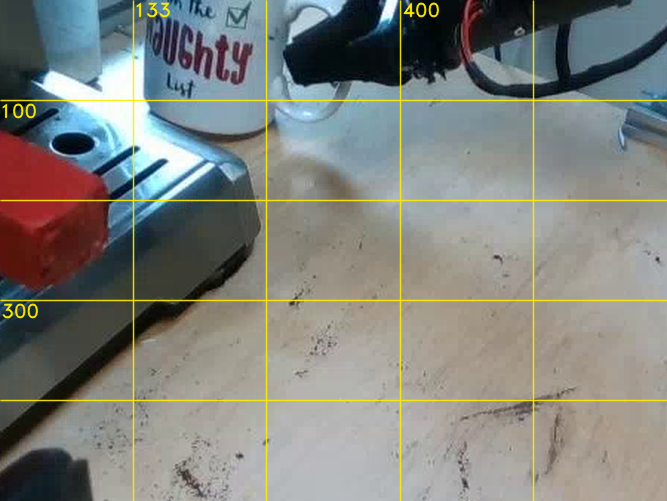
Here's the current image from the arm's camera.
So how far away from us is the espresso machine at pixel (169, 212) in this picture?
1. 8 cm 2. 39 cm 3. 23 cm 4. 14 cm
2. 39 cm

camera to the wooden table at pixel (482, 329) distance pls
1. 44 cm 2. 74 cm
1. 44 cm

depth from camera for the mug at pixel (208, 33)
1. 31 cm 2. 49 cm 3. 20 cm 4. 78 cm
2. 49 cm

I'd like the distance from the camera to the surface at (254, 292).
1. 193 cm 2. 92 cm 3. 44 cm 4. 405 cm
3. 44 cm

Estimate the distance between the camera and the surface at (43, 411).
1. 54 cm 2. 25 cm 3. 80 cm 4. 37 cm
4. 37 cm

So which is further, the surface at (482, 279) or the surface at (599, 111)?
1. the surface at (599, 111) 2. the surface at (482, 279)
1. the surface at (599, 111)

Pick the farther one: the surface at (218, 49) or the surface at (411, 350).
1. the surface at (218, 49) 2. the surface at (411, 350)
1. the surface at (218, 49)

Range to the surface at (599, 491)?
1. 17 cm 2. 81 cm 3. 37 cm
3. 37 cm

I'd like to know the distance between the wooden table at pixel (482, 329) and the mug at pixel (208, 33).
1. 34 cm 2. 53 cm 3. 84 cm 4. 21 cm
4. 21 cm

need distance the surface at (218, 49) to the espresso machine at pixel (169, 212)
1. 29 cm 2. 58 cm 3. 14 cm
3. 14 cm

